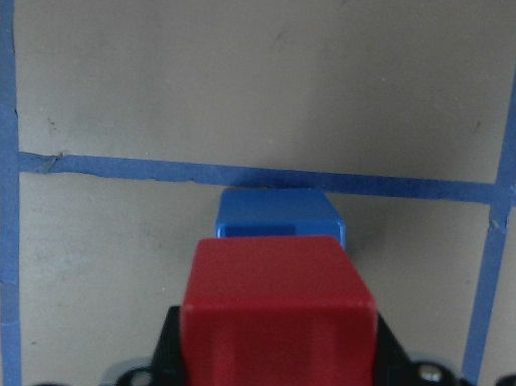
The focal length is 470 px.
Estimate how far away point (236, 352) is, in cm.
12.0
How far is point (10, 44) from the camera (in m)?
0.213
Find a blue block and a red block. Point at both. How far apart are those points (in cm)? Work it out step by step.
Blue block: pixel (279, 215), depth ≈ 18.5 cm
Red block: pixel (279, 307), depth ≈ 11.9 cm
Offset across the image ≈ 1.6 cm
Depth offset = 18.5 − 11.9 = 6.6 cm
Straight-line distance = √(offset across the image² + depth offset²) = √(1.6² + 6.6²) = 6.8 cm
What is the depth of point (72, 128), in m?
0.220
